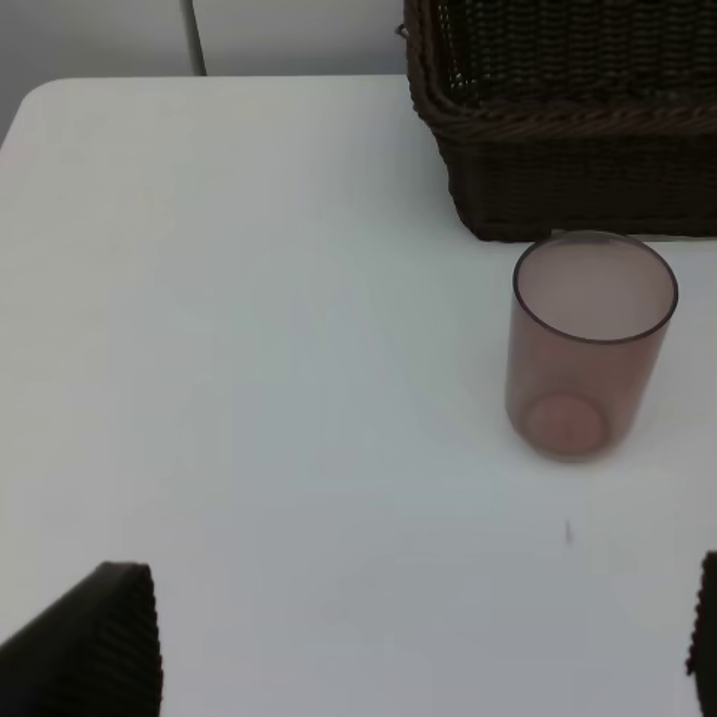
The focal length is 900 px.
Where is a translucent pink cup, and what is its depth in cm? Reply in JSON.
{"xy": [595, 292], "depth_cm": 40.6}
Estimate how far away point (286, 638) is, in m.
0.381
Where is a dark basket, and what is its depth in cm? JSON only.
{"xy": [695, 118], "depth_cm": 45.2}
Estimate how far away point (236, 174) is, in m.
0.577
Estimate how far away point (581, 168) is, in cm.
48.2
